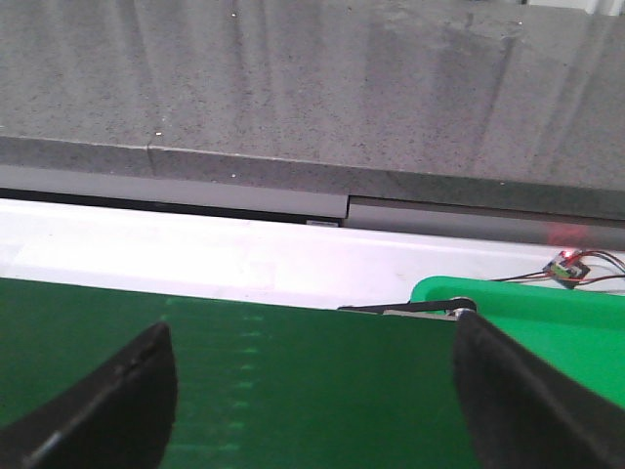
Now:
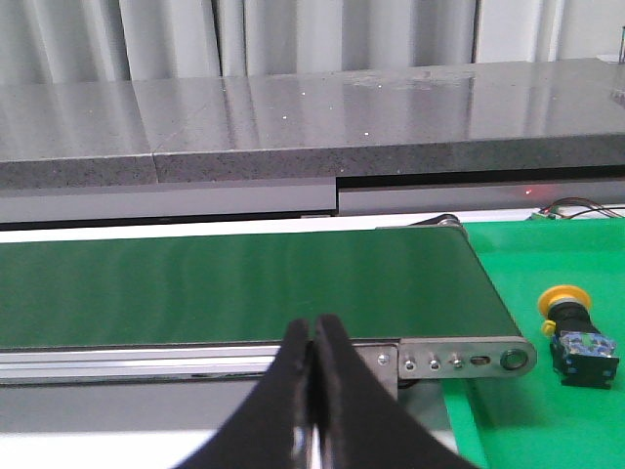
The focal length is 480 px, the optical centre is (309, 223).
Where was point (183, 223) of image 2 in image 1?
[179, 211]
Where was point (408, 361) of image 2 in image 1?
out of view
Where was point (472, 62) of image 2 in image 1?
[523, 2]
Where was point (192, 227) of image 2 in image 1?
[189, 221]
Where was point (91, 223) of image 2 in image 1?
[79, 200]
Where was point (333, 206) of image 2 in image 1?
[342, 215]
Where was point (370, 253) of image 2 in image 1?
[376, 359]
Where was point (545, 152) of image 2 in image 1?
[583, 201]
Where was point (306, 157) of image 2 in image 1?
[319, 172]
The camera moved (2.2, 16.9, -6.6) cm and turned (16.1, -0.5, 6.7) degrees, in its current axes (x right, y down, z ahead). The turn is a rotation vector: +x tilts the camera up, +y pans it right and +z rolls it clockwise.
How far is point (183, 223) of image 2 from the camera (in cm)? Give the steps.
In image 1: (179, 211)
Lens distortion: small
With the camera's turn undone = (179, 211) rotated by (-16.1, 0.5, -6.7) degrees = (186, 364)
Disparity in y = 364 - 223 = 141 px
Pixels from centre = 364 - 223 = 141 px
Depth = (focal length * move down - pixels from centre * move ahead) / disparity = (480 * 16.9 - 141 * (-6.6)) / 141 = (8112 - (-930.6)) / 141 = 9042.6 / 141 = 64.1 cm
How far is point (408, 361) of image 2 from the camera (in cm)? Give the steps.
In image 1: out of view, so can't triangulate
Depth by eye: about 28.9 cm
